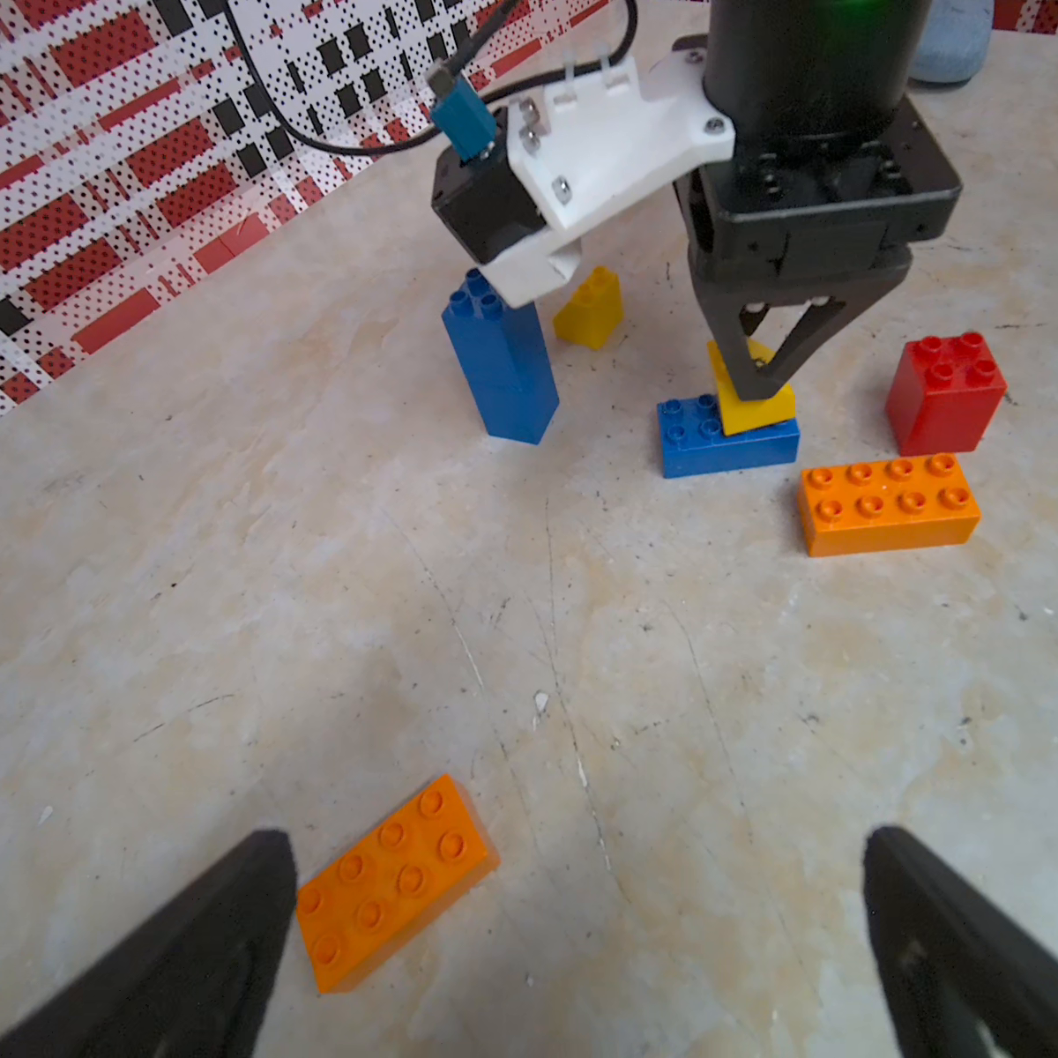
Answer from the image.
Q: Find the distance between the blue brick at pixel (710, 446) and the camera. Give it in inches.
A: 10.9
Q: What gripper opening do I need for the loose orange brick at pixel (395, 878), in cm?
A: 3.3
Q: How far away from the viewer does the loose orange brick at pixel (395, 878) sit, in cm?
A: 20.1
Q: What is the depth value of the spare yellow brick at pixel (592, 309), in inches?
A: 13.3
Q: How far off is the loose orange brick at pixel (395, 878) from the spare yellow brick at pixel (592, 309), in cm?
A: 27.4
